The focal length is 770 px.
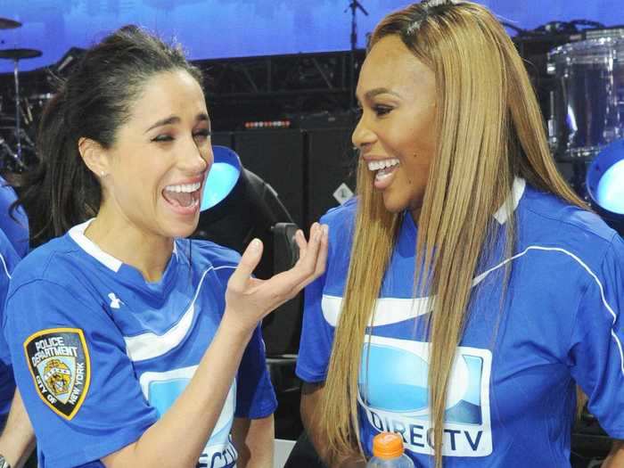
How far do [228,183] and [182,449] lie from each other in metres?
1.46

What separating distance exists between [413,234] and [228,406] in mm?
455

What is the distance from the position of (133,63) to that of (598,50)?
3.59 meters

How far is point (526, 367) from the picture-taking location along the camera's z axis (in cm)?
126

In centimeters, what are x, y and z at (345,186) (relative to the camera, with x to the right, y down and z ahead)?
(19, -27, 435)

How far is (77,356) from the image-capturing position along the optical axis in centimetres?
119

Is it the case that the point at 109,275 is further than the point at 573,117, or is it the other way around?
the point at 573,117

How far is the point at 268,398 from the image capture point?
1581 mm

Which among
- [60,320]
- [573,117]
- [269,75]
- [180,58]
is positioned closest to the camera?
[60,320]

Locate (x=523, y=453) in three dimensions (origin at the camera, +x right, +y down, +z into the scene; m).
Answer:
(0.35, 0.36, 1.28)

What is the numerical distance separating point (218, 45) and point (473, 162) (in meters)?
5.10

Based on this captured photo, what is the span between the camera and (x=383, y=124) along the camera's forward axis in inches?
50.5

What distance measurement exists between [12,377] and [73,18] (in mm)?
5432

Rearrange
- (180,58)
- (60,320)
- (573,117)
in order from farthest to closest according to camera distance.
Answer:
(573,117)
(180,58)
(60,320)

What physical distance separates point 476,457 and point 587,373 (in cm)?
23

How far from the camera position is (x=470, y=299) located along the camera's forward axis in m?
1.30

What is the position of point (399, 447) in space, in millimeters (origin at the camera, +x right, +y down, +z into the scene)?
(124, 300, 1085)

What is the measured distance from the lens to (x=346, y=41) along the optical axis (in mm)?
5602

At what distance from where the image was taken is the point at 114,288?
131cm

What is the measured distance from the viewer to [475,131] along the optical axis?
126 cm

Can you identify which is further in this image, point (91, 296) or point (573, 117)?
point (573, 117)

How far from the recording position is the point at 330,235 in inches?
60.3

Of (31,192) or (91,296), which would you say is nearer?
(91,296)
